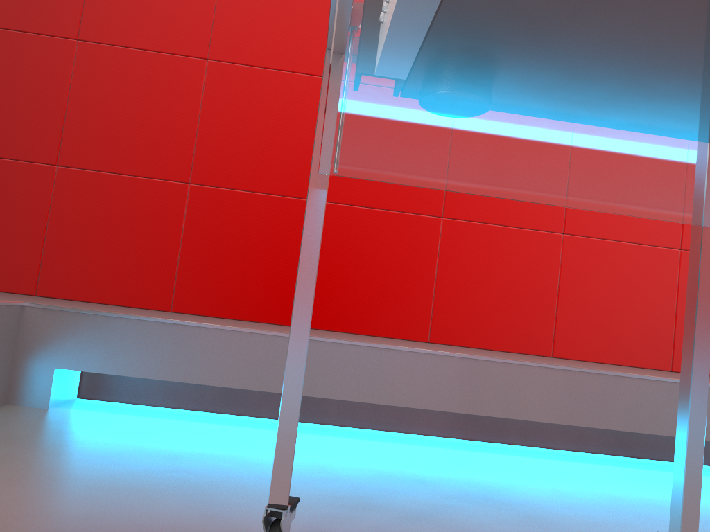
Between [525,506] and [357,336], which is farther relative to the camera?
[357,336]

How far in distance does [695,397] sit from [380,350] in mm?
877

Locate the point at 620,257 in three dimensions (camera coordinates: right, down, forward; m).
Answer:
(1.08, -0.04, 2.50)

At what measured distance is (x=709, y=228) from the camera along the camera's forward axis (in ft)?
2.69

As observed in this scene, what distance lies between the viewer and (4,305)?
143 centimetres

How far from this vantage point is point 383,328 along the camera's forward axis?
7.86 ft

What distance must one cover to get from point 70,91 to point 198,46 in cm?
52

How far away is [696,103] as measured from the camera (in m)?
0.40

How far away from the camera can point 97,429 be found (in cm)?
135

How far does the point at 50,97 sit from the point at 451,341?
181cm

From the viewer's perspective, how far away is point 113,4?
7.88ft

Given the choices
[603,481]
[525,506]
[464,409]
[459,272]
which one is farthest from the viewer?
[459,272]

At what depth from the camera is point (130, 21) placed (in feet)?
7.88

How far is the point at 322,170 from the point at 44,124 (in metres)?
2.05

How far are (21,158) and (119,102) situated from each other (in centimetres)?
42

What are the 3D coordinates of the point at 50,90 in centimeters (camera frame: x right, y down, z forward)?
(-117, -67, 236)

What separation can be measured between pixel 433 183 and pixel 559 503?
810 mm

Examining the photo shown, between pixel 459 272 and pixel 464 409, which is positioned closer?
pixel 464 409

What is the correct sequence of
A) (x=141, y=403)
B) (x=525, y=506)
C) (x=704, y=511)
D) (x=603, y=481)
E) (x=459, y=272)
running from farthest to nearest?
1. (x=459, y=272)
2. (x=141, y=403)
3. (x=603, y=481)
4. (x=704, y=511)
5. (x=525, y=506)

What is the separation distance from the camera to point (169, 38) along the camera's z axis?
2.41m

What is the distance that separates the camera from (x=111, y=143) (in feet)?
7.75

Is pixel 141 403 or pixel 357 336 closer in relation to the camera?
pixel 141 403

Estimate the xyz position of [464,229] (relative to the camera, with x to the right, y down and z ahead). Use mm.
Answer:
(439, -145, 2455)
